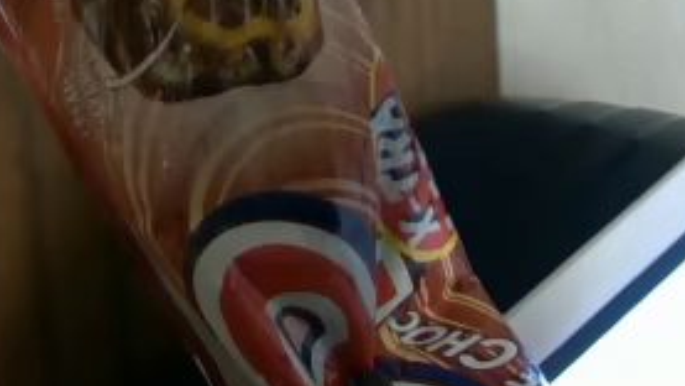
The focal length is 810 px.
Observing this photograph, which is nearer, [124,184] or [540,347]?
[124,184]

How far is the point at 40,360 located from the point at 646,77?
15.6cm

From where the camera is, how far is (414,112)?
20.3 cm

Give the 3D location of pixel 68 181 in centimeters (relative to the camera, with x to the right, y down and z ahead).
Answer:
(-4.7, -0.2, 13.6)

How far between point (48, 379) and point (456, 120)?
0.358 ft

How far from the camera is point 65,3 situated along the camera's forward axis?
7.9cm

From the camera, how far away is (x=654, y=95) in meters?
0.205

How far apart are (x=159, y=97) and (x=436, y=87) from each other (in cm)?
13.7

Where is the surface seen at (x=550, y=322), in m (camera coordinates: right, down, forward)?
(0.029, 0.018, 0.115)

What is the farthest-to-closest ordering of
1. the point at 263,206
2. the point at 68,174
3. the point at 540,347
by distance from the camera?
1. the point at 68,174
2. the point at 540,347
3. the point at 263,206

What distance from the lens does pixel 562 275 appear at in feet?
0.381

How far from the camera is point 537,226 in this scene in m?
0.130

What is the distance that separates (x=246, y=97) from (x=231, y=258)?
0.054 feet

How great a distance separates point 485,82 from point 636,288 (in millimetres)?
112

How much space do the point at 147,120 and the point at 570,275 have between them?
0.066 metres

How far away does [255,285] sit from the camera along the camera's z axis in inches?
3.23

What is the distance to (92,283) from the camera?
0.143 meters

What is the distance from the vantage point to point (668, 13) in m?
0.196

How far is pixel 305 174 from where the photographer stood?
0.081m

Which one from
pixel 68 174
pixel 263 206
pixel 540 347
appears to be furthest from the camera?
pixel 68 174

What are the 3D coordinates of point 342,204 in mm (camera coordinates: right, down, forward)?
(0, 1, 82)
